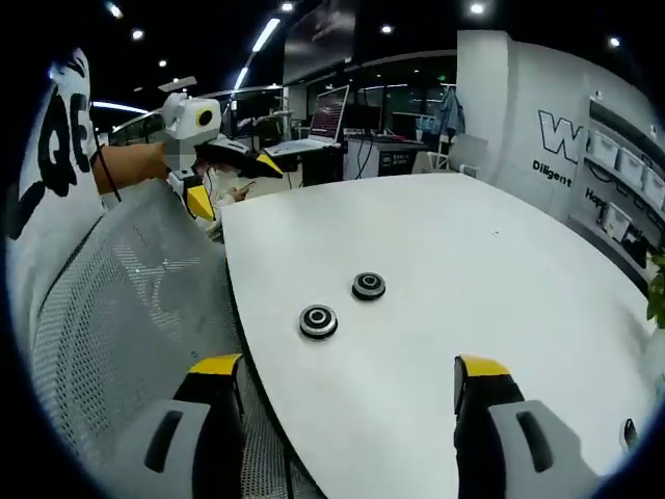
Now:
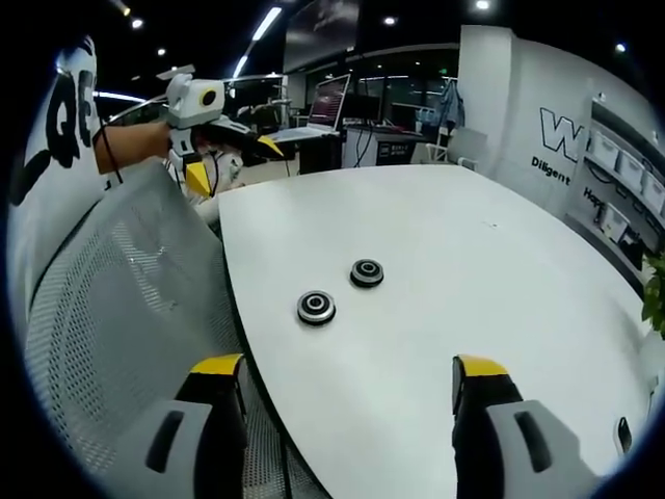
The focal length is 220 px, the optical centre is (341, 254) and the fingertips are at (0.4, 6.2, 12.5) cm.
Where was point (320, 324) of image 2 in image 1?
[322, 337]
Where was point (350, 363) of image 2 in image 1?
[352, 373]
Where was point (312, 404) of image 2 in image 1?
[315, 414]
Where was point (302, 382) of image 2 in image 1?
[306, 392]
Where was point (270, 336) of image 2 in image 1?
[273, 350]
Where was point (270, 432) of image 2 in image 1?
[274, 442]
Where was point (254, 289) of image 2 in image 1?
[257, 302]
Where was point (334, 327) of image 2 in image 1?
[336, 340]
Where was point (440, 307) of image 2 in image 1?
[440, 315]
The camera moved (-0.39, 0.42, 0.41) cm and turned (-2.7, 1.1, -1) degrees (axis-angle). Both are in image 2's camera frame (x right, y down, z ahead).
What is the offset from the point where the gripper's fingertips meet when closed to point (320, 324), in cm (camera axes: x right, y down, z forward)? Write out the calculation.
Same point in image 1: (322, 337)
Lens distortion: small
Without the rotation = (322, 337) rotated by (2.7, -1.1, 1) degrees = (317, 325)
Disparity in x = 317 - 320 = -3 px, too small to triangulate
Estimated depth ≈ 23.3 cm
Right of the camera ≈ -2.3 cm
Down from the camera ≈ 7.6 cm
From the fingertips = (right, down, depth) - fingertips = (-2.3, 7.6, 23.3) - (0.4, 6.2, 12.5) = (-2.7, 1.4, 10.8) cm
Would the fingertips close on that exact spot? no
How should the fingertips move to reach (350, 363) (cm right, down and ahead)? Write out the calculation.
Same point in image 1: (352, 373)
Lens distortion: too large to triangulate
Estimated depth ≈ 20.2 cm
Right of the camera ≈ 0.9 cm
Down from the camera ≈ 10.9 cm
From the fingertips = (right, down, depth) - fingertips = (0.9, 10.9, 20.2) - (0.4, 6.2, 12.5) = (0.5, 4.7, 7.7) cm
Would the fingertips close on that exact spot? no
